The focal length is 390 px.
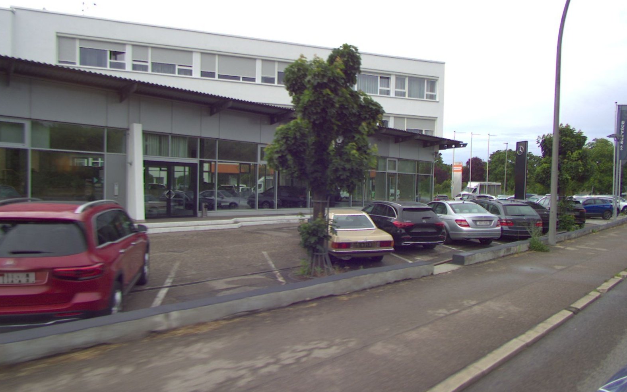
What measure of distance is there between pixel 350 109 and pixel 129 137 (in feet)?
34.5

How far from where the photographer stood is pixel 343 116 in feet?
27.0

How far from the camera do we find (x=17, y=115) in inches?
496

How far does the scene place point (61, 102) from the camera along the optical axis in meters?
13.5

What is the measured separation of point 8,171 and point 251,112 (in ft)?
32.7

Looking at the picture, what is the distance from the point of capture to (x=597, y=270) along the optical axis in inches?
321

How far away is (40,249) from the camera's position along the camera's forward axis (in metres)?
4.05

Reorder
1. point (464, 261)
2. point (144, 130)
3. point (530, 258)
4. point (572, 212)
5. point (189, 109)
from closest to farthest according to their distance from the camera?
1. point (464, 261)
2. point (530, 258)
3. point (144, 130)
4. point (189, 109)
5. point (572, 212)

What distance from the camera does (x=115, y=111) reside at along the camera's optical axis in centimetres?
1471

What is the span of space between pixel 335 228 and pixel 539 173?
608 inches

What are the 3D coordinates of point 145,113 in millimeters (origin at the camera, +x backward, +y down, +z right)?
(-15492, -3194, -6746)

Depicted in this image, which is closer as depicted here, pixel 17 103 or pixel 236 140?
pixel 17 103

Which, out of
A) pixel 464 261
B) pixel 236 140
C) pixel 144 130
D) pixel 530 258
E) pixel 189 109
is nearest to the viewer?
pixel 464 261

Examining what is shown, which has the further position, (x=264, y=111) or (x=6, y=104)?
(x=264, y=111)

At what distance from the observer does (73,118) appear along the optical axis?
45.1ft

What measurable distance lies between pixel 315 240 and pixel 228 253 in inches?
137

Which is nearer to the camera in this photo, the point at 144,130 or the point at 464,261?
the point at 464,261

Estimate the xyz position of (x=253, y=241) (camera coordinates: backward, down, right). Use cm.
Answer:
(-1318, 149, -201)

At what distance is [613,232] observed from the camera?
648 inches

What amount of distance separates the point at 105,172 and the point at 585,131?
21797 millimetres

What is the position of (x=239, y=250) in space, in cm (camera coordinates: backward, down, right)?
(-1148, 154, -218)

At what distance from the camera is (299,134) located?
7.61 metres

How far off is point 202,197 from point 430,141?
1857 centimetres
